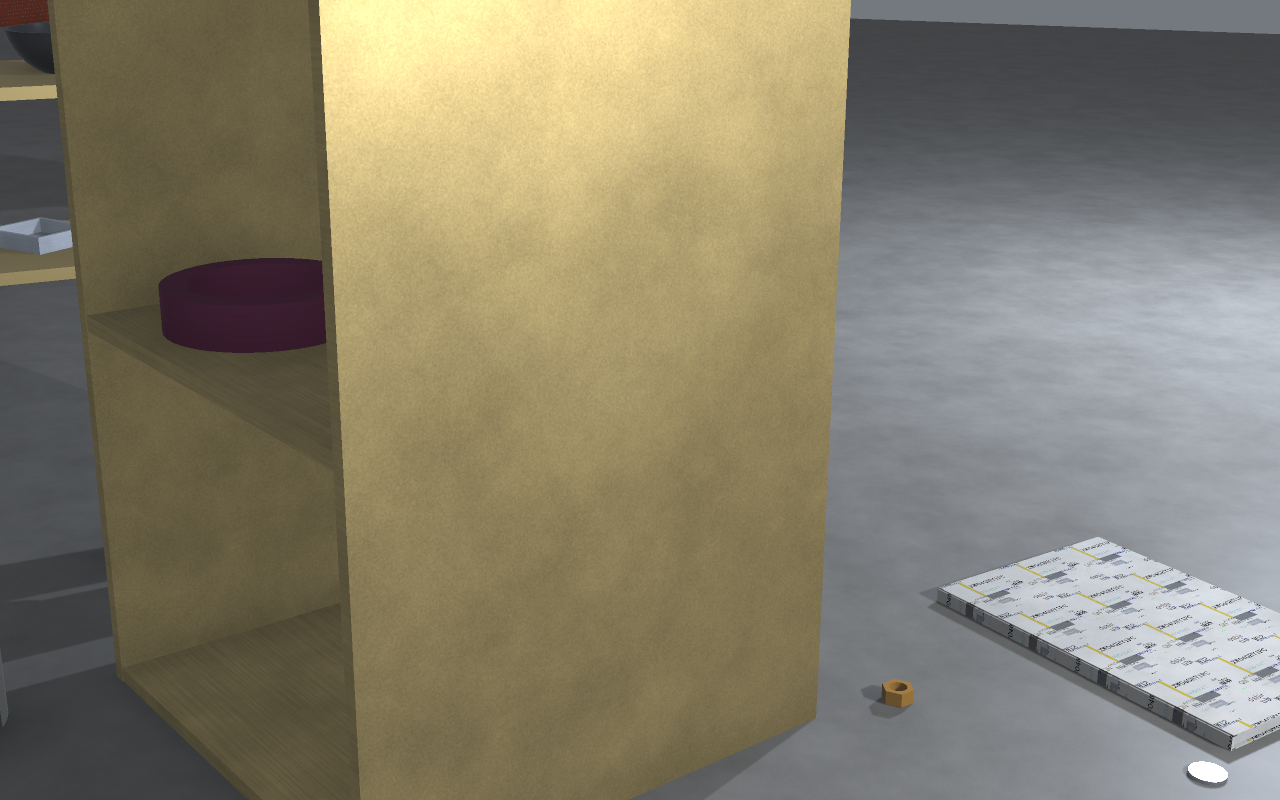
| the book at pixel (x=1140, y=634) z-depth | 97cm |
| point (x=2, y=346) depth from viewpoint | 156cm |
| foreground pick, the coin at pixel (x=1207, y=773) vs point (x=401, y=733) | point (x=401, y=733) |
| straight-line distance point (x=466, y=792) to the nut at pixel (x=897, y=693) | 28cm |
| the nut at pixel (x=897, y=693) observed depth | 90cm |
